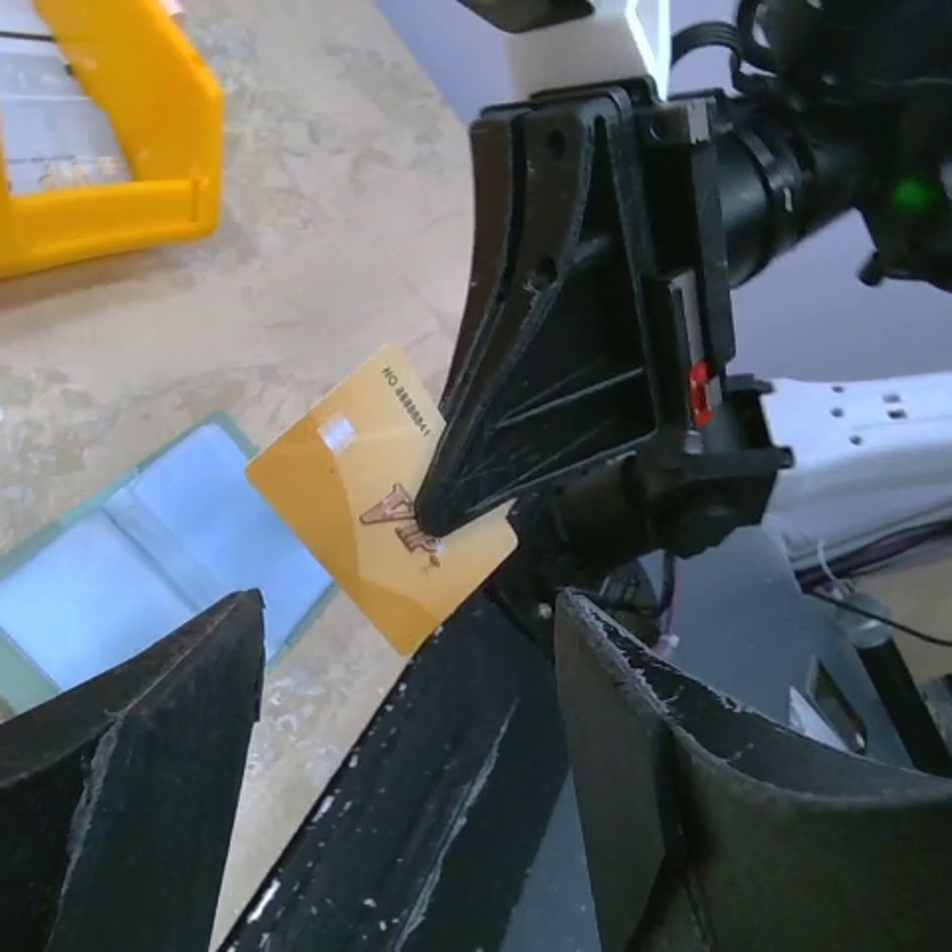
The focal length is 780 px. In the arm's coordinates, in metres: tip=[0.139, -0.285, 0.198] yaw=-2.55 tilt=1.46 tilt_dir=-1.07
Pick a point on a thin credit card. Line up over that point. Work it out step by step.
Thin credit card: pixel (342, 475)
Spot straight below the gripper: (77, 778)
Offset right in the image ≈ 0.009 m
Offset up in the image ≈ 0.056 m
Image right, in the arm's axes = (cos(yaw), sin(yaw)) = (cos(-2.55), sin(-2.55)) = (-0.830, -0.558)
Image up, in the arm's axes = (-sin(yaw), cos(yaw)) = (0.558, -0.830)
Move = offset right * image right + offset up * image up = 0.009 * (-0.830, -0.558) + 0.056 * (0.558, -0.830) = (0.024, -0.052) m
New position = tip + move = (0.139, -0.285) + (0.024, -0.052) = (0.163, -0.337) m
Length of the move = sqrt(0.024^2 + (-0.052)^2) = 0.057 m
Lined up to begin with (within 0.02 m)? 0.057 >= 0.02, so no
